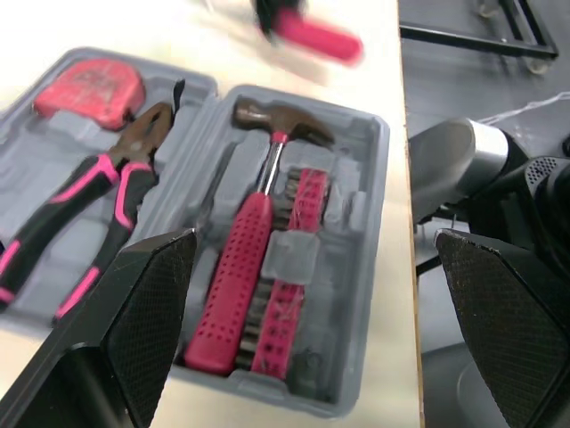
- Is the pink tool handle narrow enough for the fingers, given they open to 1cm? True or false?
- false
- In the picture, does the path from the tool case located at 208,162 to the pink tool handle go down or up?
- down
